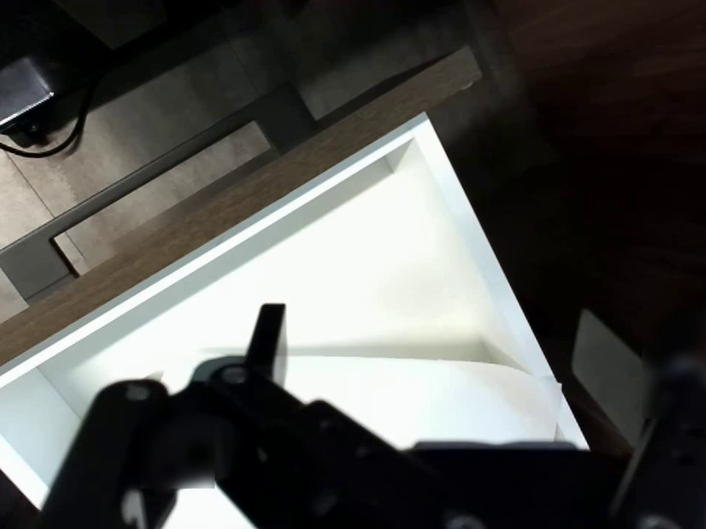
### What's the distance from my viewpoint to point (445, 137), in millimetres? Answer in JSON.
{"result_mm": 1169}

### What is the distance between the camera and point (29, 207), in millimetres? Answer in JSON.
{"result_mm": 984}

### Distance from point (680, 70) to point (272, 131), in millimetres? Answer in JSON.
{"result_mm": 683}

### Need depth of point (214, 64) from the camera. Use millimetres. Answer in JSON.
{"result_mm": 1018}

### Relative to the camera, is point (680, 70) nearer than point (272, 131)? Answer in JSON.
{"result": false}

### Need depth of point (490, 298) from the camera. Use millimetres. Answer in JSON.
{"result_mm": 365}

